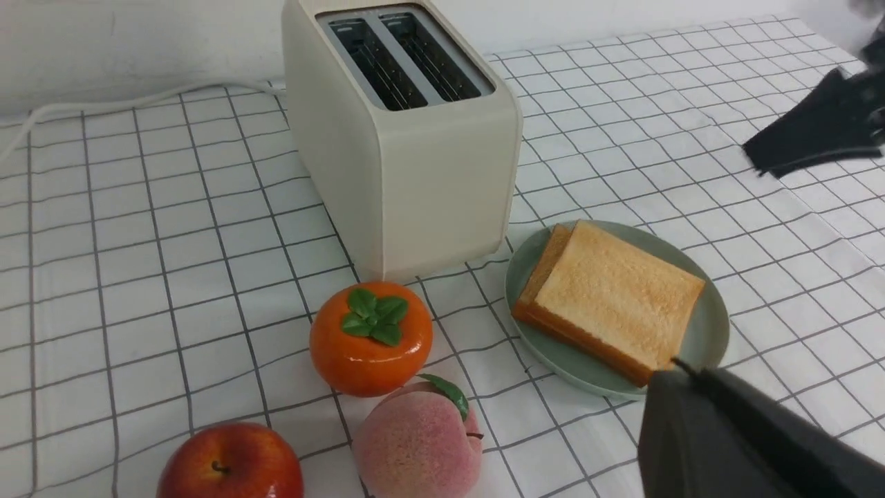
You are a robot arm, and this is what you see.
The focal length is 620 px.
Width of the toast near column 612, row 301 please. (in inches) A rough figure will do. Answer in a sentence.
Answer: To fit around the toast near column 612, row 301, the fingers should spread 5 in.
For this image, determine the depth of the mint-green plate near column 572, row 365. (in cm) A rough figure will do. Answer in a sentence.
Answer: The depth of the mint-green plate near column 572, row 365 is 46 cm.
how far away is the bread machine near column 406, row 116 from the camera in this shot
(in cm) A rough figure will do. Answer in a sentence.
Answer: The estimated depth of the bread machine near column 406, row 116 from the camera is 40 cm.
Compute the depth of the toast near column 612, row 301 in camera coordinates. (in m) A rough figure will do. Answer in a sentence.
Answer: From where the picture was taken, the toast near column 612, row 301 is about 0.48 m away.
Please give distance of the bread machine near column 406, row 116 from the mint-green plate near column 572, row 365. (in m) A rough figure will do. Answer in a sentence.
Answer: A straight line from the bread machine near column 406, row 116 to the mint-green plate near column 572, row 365 would be 0.22 m long.
